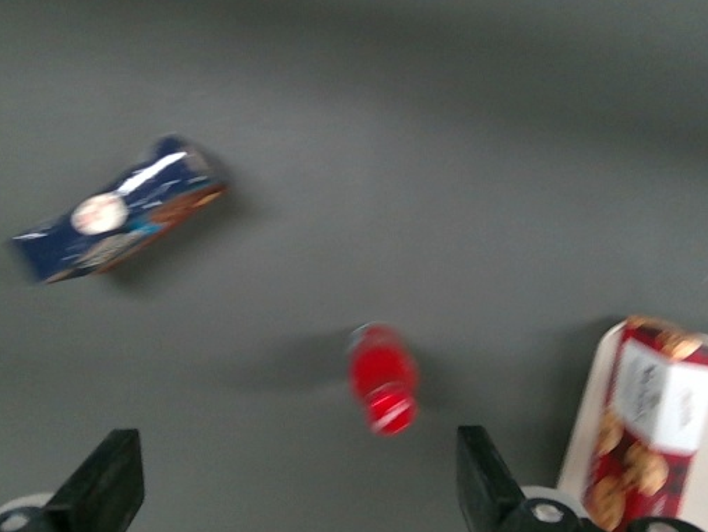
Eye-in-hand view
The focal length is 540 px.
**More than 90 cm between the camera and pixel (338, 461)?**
No.

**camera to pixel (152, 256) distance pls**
54.6 cm.

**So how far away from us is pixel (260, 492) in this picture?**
57.7 cm.

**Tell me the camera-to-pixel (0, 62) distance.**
51.6 cm.

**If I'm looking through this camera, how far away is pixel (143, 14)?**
51.9 cm.

